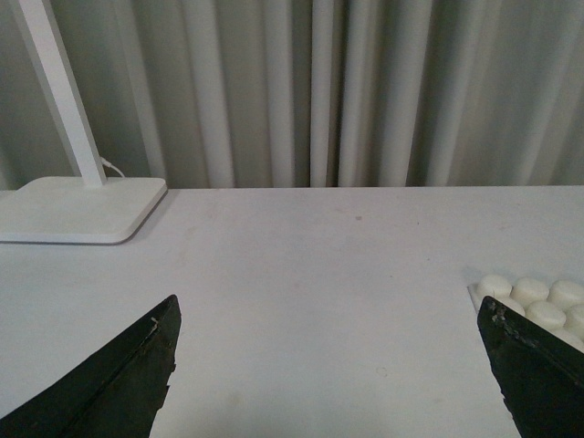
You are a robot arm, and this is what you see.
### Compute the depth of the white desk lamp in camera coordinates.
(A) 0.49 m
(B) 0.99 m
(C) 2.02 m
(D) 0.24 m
(A) 0.49 m

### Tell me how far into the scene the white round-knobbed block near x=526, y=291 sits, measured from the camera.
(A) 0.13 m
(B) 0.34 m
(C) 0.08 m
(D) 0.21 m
(B) 0.34 m

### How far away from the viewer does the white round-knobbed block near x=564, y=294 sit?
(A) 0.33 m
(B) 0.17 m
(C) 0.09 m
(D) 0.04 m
(A) 0.33 m

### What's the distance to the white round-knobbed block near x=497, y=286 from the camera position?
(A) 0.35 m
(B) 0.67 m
(A) 0.35 m

